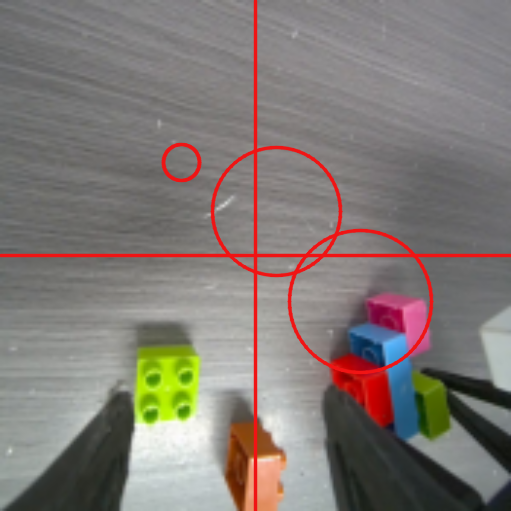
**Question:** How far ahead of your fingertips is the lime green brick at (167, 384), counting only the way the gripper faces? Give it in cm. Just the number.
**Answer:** 3.5

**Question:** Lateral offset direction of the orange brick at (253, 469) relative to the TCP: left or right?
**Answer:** right

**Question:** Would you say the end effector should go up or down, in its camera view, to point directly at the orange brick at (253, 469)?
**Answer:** down

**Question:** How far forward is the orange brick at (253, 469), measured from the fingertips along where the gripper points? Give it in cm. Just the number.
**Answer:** 1.9

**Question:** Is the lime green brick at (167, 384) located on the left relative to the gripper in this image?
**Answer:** yes

